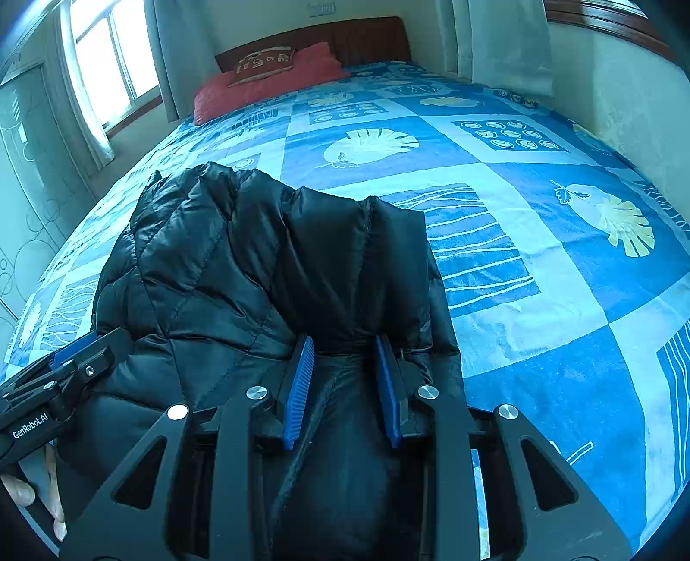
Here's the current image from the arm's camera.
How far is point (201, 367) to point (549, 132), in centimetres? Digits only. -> 56.2
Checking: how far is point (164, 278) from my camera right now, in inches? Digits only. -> 4.3
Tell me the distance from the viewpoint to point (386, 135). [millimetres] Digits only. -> 356
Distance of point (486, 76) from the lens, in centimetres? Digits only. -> 39.6
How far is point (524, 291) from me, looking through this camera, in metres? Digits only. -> 0.147
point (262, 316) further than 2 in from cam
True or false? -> True.
